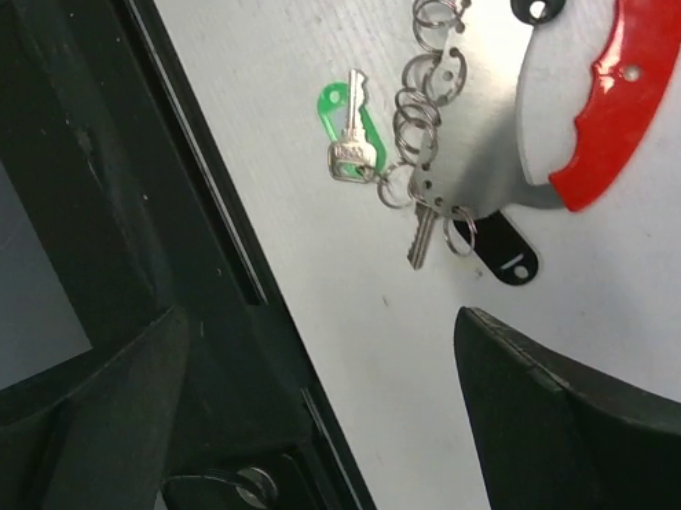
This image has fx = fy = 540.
Under 36 centimetres from the camera, the bare key?
=> yes
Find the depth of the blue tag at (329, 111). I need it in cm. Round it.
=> no blue tag in this image
Give the pixel coordinates of a black tag.
=> (505, 252)
